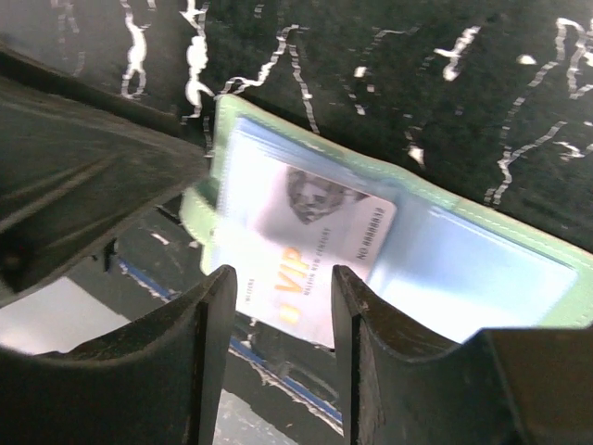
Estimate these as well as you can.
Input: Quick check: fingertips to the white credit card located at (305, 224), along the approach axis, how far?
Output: 2.3cm
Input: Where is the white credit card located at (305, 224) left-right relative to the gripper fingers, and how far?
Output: 1.0cm right
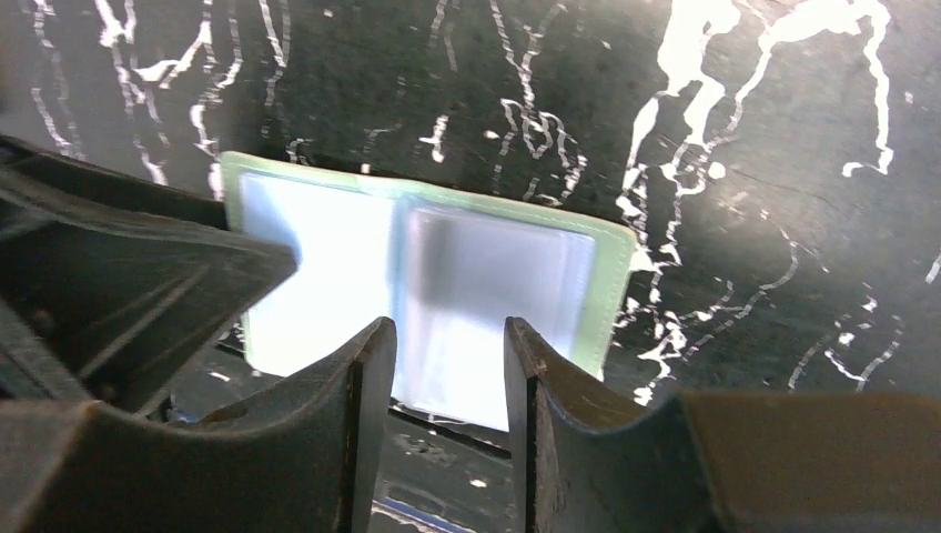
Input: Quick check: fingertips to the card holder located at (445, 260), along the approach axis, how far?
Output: 3.6cm
